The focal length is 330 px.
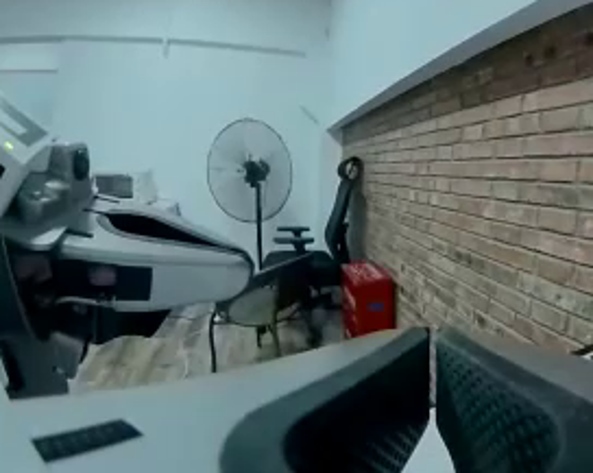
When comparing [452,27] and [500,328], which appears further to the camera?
[500,328]

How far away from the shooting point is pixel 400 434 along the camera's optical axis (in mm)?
91

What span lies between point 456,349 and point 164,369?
6.928ft

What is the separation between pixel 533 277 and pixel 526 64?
556 mm

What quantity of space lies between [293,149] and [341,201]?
94.0cm

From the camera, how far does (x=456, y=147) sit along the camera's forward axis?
38.72 inches

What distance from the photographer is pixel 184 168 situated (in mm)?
2933

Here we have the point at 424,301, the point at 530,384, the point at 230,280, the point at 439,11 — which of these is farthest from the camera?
the point at 424,301

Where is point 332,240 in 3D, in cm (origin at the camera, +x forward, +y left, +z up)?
(233.3, -24.0, -3.2)

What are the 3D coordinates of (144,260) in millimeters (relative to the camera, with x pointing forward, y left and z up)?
(174, 75, -13)

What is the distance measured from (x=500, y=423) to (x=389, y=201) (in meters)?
1.682

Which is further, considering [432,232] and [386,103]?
[386,103]

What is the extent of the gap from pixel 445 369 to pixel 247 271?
0.443 feet

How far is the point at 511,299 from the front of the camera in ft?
2.472

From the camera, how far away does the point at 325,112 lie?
282.3 centimetres

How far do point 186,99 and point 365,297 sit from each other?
7.497ft

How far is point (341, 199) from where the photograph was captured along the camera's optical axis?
2272 millimetres

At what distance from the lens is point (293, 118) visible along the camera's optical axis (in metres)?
2.923

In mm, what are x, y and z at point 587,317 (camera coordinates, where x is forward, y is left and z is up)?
(500, -564, -202)

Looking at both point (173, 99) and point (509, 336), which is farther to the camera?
point (173, 99)

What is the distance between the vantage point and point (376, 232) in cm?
193.3

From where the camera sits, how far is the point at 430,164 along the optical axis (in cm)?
119.2

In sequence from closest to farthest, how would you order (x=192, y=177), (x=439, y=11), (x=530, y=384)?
(x=530, y=384) < (x=439, y=11) < (x=192, y=177)
